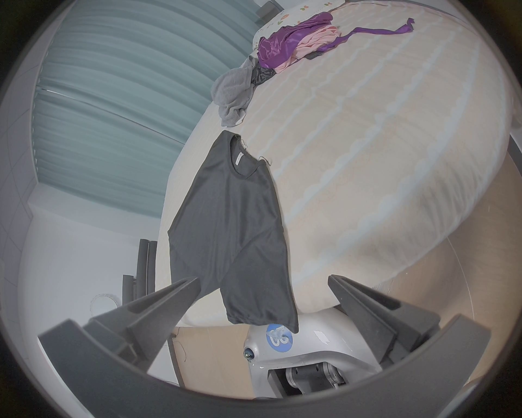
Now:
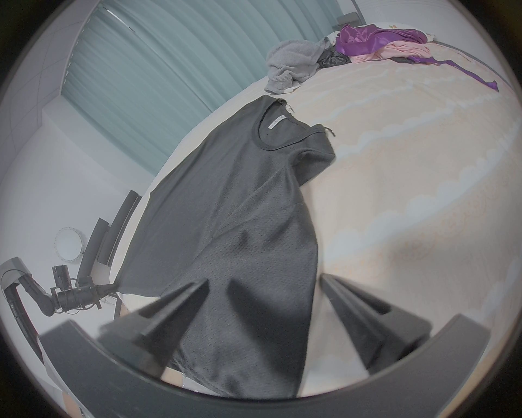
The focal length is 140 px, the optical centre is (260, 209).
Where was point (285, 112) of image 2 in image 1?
[242, 148]
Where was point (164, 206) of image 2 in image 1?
[189, 238]
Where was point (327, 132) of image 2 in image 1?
[266, 163]
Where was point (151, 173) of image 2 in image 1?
[154, 217]
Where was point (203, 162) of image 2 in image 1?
[204, 198]
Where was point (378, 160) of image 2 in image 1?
[290, 173]
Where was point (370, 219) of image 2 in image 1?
[288, 205]
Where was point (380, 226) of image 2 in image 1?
[292, 206]
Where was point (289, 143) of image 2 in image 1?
[250, 175]
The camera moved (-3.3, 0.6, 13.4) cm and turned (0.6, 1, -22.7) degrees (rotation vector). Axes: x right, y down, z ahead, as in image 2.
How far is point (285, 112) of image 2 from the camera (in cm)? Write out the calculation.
Match in image 1: (242, 148)
Lens distortion: too large to triangulate
Depth ≈ 21.1 cm
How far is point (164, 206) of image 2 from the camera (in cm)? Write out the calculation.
Match in image 1: (189, 238)
Lens distortion: too large to triangulate
Depth ≈ 30.5 cm
